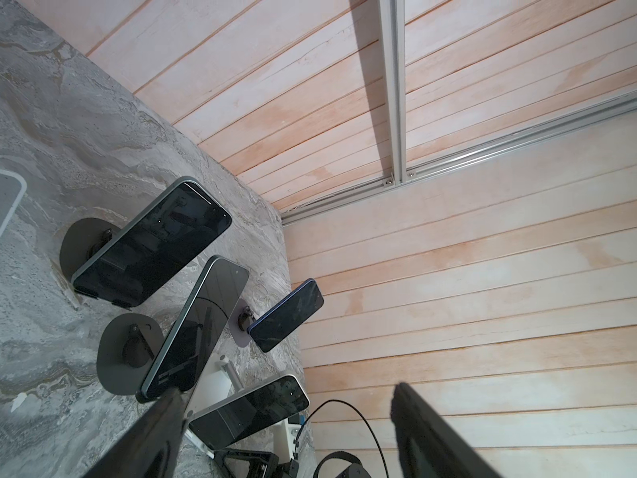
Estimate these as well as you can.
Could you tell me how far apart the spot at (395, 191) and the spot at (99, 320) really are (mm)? About 774 millimeters.
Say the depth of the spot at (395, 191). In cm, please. Somewhere near 84.2 centimeters.
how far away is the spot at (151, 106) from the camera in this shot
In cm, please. Depth: 42.3 centimeters.
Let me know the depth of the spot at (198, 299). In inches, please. Its depth is about 10.0 inches.
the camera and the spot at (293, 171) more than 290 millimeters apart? Yes
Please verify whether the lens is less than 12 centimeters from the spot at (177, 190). No
